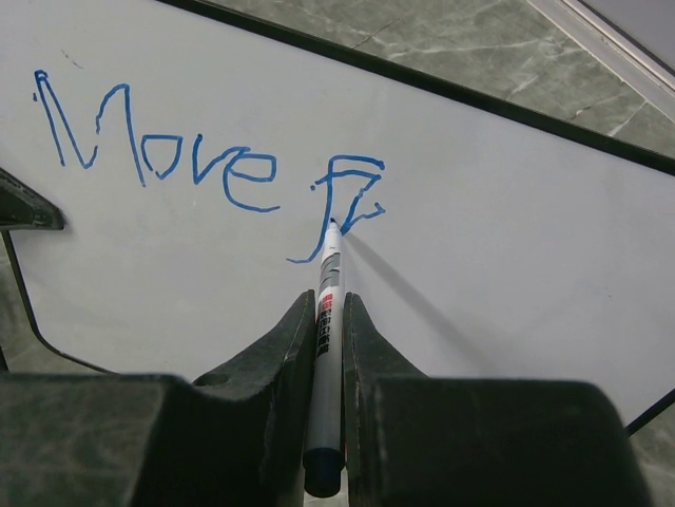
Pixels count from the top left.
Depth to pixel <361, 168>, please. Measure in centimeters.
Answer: Roughly 19.1cm
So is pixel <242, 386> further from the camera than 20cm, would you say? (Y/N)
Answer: N
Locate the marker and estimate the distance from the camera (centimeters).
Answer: <330, 269>, 16.7cm
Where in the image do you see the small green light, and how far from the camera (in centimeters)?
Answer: Not in view
